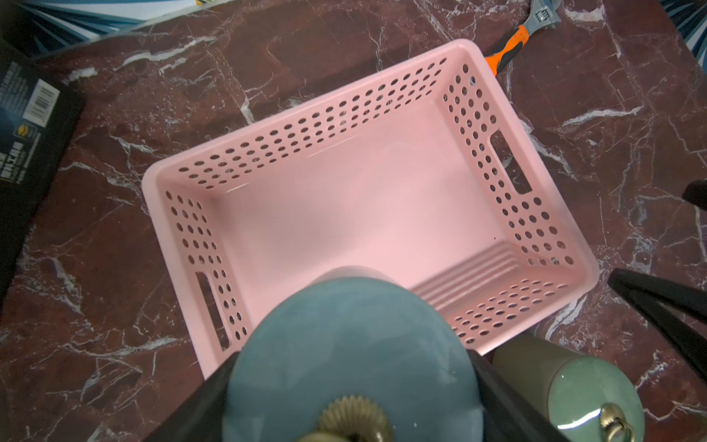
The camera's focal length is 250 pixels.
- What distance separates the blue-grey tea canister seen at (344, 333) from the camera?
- Its depth is about 7.3 centimetres.
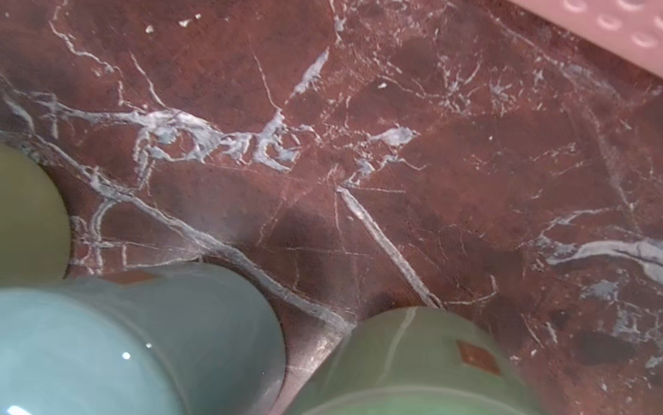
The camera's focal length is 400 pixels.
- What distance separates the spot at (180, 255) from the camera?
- Its depth is about 19.9 centimetres.
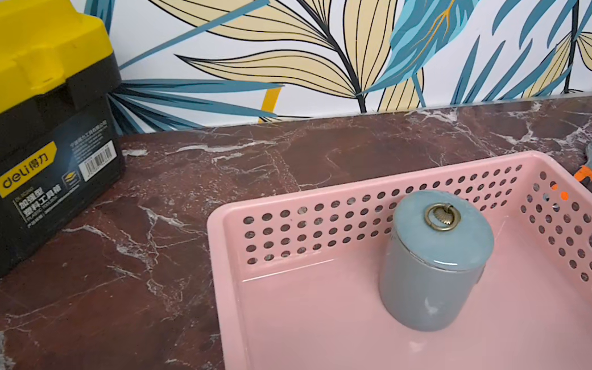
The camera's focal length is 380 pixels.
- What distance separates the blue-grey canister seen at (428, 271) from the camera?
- Its depth is about 26.8 centimetres.
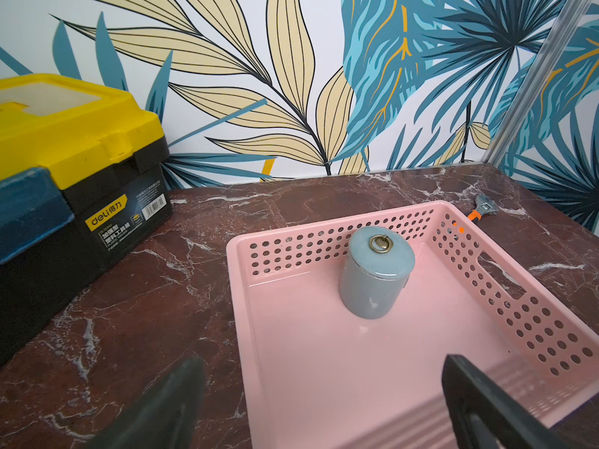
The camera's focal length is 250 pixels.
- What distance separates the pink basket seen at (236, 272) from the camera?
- Its depth is about 26.7 centimetres.
